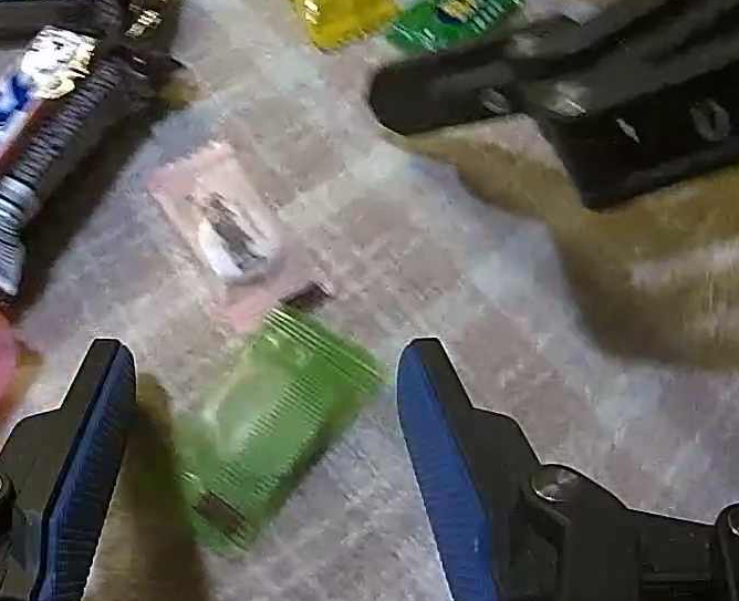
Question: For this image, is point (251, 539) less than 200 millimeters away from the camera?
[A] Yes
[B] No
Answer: A

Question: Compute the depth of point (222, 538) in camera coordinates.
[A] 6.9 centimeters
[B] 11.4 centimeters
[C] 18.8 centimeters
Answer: B

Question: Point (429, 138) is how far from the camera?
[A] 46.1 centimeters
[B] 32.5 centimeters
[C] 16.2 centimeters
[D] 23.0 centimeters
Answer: C

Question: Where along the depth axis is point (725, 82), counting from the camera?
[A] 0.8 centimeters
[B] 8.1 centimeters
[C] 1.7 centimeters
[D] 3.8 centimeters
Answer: B

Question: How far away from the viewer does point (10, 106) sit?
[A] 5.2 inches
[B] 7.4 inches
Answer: A

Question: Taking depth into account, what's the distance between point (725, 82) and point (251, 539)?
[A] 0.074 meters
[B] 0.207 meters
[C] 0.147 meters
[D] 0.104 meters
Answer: D

